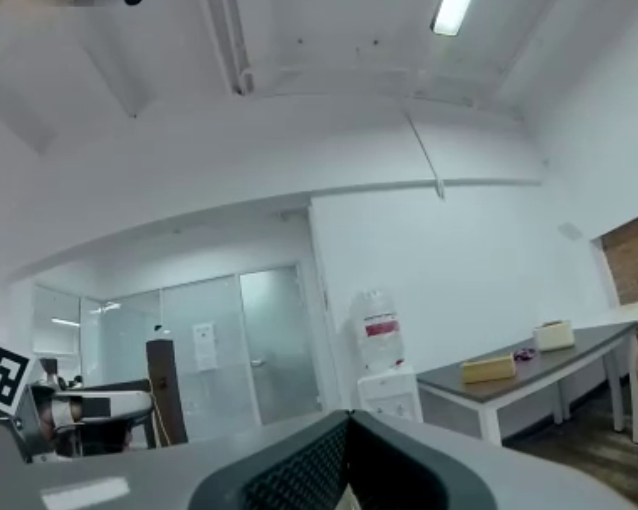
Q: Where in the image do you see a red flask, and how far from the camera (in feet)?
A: not in the image
